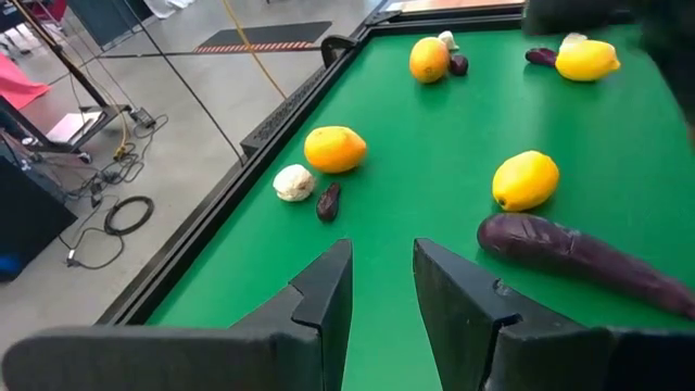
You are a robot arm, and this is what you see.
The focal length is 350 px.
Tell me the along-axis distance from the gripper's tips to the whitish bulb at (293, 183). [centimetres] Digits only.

29.2

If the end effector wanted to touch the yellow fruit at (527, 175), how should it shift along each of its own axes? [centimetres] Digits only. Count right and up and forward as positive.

[15.1, -3.4, 21.3]

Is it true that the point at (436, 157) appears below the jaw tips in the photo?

no

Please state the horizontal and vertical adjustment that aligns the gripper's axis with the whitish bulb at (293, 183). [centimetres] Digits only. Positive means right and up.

[-7.7, -6.6]

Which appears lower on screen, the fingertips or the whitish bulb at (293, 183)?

the fingertips

